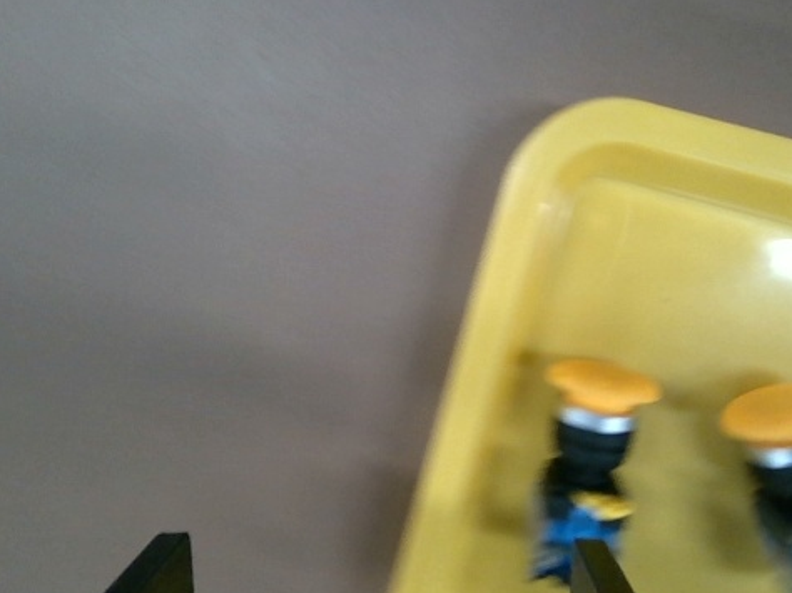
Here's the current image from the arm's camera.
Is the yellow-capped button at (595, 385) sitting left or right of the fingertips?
right
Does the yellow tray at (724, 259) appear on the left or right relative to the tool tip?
right
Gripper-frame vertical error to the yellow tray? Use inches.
up 2.8 inches
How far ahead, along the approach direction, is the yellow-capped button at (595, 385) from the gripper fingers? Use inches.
2.5 inches
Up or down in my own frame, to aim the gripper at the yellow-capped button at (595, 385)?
up
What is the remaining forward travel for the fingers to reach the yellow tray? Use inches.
3.3 inches
